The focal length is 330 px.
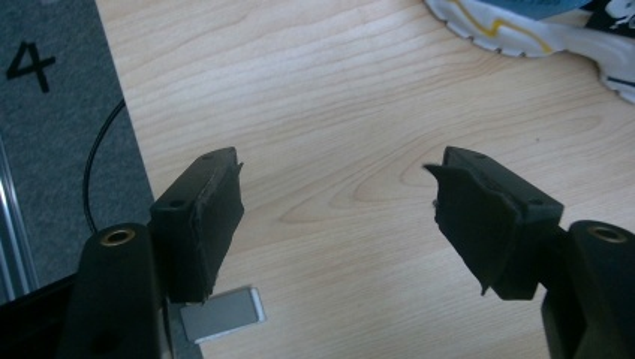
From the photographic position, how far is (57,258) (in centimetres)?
94.3

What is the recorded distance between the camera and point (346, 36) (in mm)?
203

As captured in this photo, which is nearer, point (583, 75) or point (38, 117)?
point (583, 75)

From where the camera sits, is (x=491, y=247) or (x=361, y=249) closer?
(x=491, y=247)

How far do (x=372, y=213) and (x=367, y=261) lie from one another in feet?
0.095

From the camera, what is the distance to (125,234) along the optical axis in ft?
0.239

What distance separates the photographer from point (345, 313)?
194mm

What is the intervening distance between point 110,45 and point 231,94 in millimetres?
86

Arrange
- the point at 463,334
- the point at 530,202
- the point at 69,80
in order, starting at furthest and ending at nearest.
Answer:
the point at 69,80 > the point at 463,334 > the point at 530,202

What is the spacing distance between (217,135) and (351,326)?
5.58 inches

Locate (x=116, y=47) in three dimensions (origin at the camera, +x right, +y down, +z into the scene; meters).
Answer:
(-0.129, -0.085, 0.207)

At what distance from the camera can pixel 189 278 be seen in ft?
0.250

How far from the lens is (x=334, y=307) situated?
0.637 feet

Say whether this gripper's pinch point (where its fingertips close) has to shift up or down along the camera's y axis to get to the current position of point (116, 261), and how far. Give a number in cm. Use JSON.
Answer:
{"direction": "down", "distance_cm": 2.1}

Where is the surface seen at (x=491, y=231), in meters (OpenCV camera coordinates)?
(0.043, 0.013, 0.080)

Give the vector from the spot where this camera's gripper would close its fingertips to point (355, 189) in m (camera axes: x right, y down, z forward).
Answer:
(0.018, 0.010, 0.090)

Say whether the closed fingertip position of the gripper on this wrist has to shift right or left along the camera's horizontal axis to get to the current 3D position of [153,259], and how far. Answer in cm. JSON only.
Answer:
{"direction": "left", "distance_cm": 3.8}

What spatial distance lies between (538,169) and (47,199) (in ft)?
3.941

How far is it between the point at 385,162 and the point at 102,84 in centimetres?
105.3

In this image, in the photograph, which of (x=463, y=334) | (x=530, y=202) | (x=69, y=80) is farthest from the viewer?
(x=69, y=80)

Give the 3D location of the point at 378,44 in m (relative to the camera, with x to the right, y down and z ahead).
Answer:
(0.038, -0.085, 0.203)

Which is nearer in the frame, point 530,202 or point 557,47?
point 530,202

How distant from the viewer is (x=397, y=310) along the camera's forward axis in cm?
19.3

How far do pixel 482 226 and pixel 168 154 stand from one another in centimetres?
18.2

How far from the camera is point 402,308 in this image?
193 millimetres

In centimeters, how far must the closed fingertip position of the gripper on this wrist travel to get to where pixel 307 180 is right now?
9.2

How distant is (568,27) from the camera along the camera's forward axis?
193mm
